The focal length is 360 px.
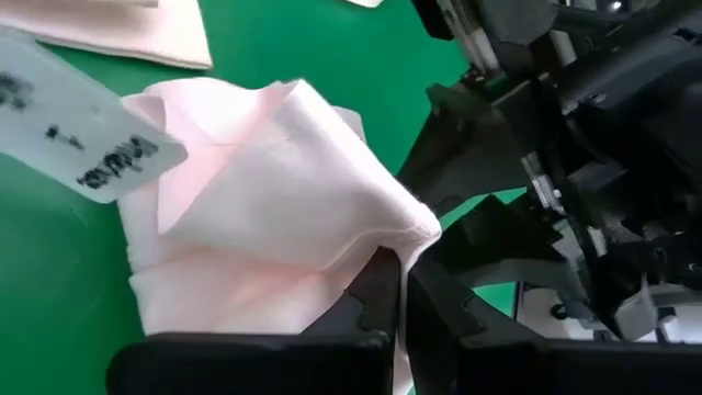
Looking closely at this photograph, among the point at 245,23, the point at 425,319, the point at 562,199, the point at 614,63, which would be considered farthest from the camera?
the point at 245,23

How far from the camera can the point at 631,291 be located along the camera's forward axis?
13.6 cm

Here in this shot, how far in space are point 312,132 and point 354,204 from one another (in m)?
0.03

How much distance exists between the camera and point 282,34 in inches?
7.64

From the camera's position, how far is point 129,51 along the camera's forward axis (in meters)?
0.13

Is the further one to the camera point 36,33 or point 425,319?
point 36,33

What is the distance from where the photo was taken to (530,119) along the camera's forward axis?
0.12 metres

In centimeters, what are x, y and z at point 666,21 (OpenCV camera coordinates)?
(9.5, -5.5, 10.7)

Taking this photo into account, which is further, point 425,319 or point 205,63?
point 205,63

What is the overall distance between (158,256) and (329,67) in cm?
15.1

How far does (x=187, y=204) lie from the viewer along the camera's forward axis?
11.4 centimetres

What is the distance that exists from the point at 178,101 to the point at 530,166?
0.415 ft

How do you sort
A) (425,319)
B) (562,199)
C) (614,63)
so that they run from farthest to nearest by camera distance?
(562,199), (614,63), (425,319)

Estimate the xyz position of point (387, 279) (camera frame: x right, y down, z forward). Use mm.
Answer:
(8, 18, 81)

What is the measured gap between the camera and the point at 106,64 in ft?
0.41

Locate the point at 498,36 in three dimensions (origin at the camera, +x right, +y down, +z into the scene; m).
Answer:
(0.041, -0.047, 0.101)

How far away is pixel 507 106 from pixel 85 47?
5.54 inches

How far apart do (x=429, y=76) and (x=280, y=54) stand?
170 mm

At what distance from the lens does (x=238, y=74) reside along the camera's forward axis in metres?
0.17

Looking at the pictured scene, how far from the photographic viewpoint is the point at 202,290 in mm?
112

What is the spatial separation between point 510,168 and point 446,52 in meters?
0.28

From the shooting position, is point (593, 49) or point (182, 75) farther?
point (182, 75)

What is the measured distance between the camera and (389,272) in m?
0.08
